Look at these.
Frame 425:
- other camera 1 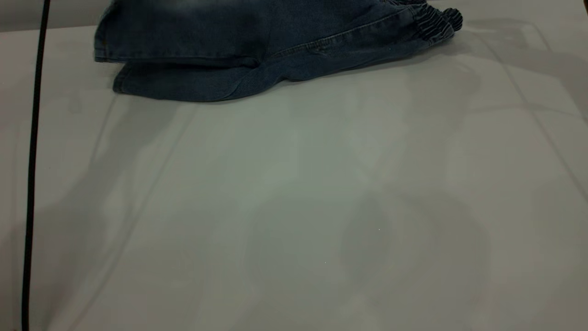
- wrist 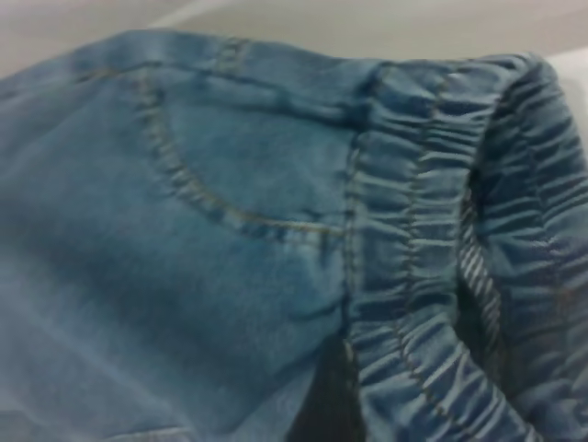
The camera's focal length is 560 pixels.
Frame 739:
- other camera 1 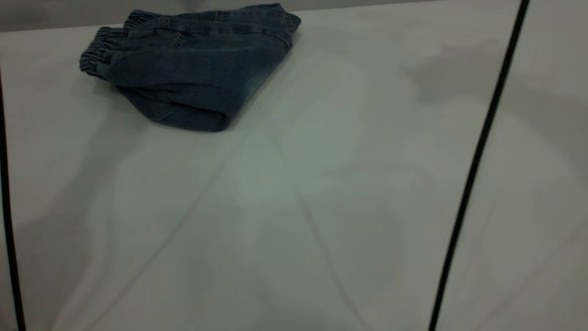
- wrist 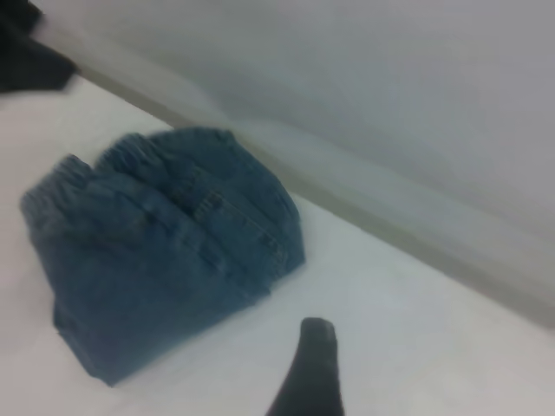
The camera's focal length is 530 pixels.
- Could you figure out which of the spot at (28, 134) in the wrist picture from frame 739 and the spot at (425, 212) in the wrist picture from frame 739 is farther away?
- the spot at (28, 134) in the wrist picture from frame 739
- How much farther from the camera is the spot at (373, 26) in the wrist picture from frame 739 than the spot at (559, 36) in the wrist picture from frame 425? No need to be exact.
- 187 millimetres
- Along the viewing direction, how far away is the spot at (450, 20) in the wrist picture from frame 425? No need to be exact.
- roughly 289 millimetres
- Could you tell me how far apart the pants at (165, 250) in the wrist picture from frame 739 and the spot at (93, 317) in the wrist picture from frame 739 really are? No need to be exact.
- roughly 106 millimetres
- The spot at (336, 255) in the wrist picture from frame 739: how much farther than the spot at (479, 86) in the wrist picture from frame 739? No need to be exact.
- roughly 186 millimetres
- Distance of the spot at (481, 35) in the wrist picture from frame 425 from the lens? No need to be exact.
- roughly 278 millimetres
